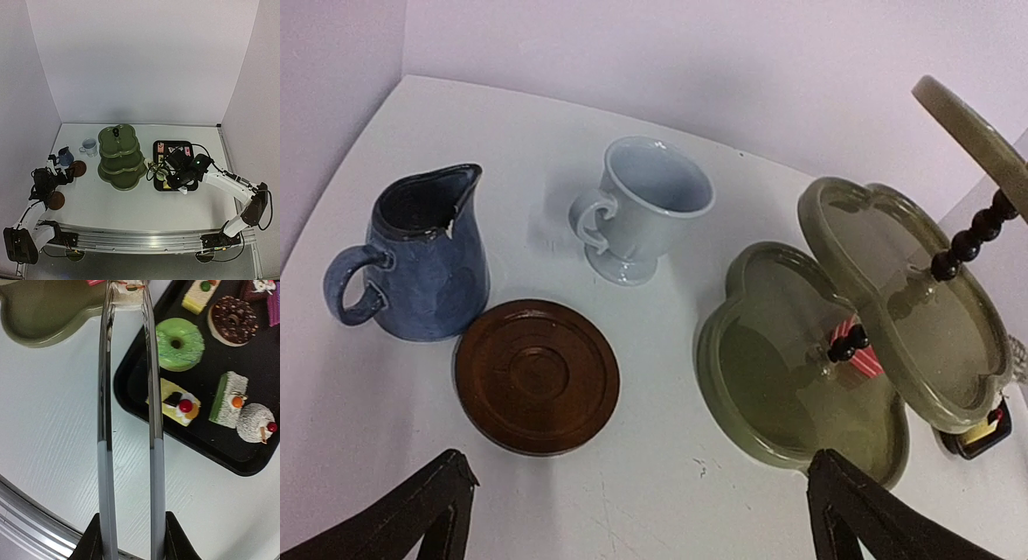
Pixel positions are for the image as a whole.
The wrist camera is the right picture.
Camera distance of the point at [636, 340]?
30.3 cm
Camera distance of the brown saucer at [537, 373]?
24.9 cm
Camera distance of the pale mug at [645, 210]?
25.6 cm
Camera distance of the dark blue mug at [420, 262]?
19.8 cm
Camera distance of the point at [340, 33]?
22.4 cm
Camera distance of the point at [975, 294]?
28.3 cm
